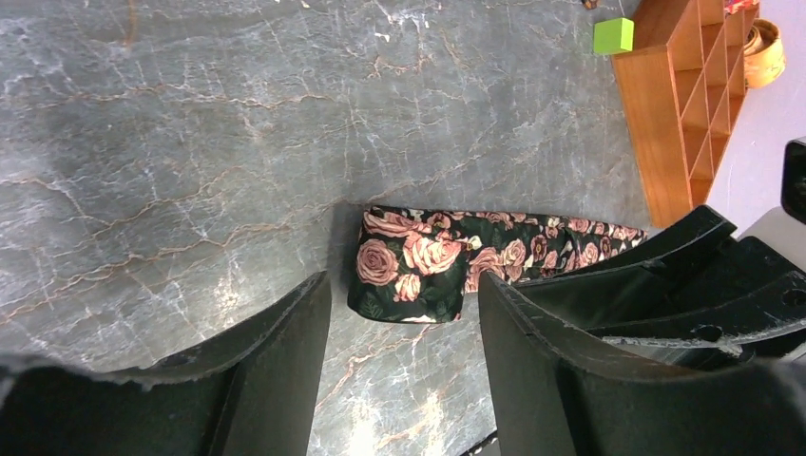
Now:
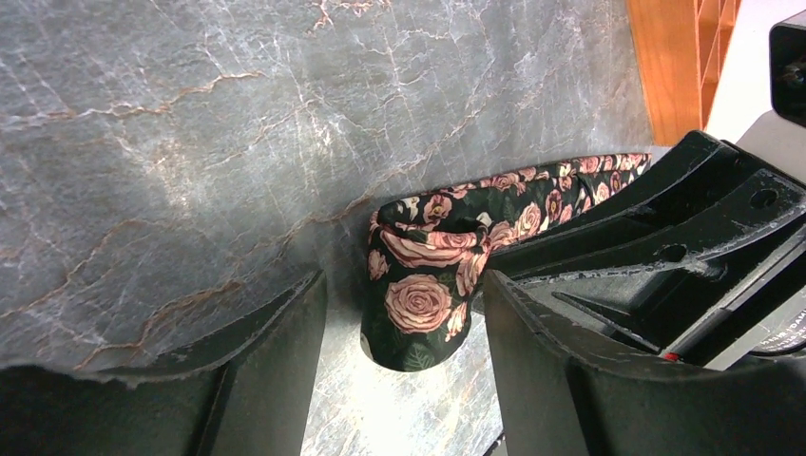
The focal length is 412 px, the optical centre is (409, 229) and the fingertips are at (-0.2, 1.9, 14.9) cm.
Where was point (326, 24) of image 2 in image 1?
[376, 76]
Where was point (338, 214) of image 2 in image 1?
[363, 201]
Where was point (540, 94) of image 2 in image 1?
[534, 155]
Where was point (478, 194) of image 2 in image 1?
[472, 220]
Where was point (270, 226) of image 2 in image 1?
[316, 195]
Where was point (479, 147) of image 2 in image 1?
[477, 183]
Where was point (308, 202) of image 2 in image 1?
[344, 187]
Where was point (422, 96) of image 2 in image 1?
[436, 135]
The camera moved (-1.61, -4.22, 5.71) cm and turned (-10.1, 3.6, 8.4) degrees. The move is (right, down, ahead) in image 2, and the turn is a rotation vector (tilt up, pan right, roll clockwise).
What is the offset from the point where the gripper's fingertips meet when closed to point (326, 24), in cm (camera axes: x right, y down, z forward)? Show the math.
Match in image 1: (376, 76)
Lens distortion: small
With the camera's turn undone = (376, 76) rotated by (10.1, -3.6, -8.4) degrees = (316, -6)
Disparity in y = -6 - 24 = -30 px
Pixels from centre = -6 - 229 = -235 px
Depth = (focal length · move down - pixels from centre · move ahead) / disparity = (412 · (-4.22) - (-235) · 5.71) / (-30) = (-1738.64 - (-1341.85)) / (-30) = -396.79 / (-30) = 13.2 cm
Right of the camera = (x - centre x) · depth / focal length = (326 - 409) · 13.2 / 412 = -2.7 cm
Down from the camera = (y - centre y) · depth / focal length = (24 - 229) · 13.2 / 412 = -6.6 cm
Offset = (right, down, depth) - fingertips = (-2.7, -6.6, 13.2) - (-0.2, 1.9, 14.9) = (-2.5, -8.5, -1.7) cm
Between the fingers? no
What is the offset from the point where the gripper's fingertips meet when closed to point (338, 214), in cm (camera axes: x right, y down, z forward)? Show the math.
Match in image 1: (363, 201)
Lens distortion: small
With the camera's turn undone = (363, 201) rotated by (10.1, -3.6, -8.4) degrees = (326, 135)
Disparity in y = 135 - 214 = -79 px
Pixels from centre = 135 - 229 = -94 px
Depth = (focal length · move down - pixels from centre · move ahead) / disparity = (412 · (-4.22) - (-94) · 5.71) / (-79) = (-1738.64 - (-536.74)) / (-79) = -1201.9 / (-79) = 15.2 cm
Right of the camera = (x - centre x) · depth / focal length = (338 - 409) · 15.2 / 412 = -2.6 cm
Down from the camera = (y - centre y) · depth / focal length = (214 - 229) · 15.2 / 412 = -0.6 cm
Offset = (right, down, depth) - fingertips = (-2.6, -0.6, 15.2) - (-0.2, 1.9, 14.9) = (-2.4, -2.5, 0.3) cm
Between the fingers? no
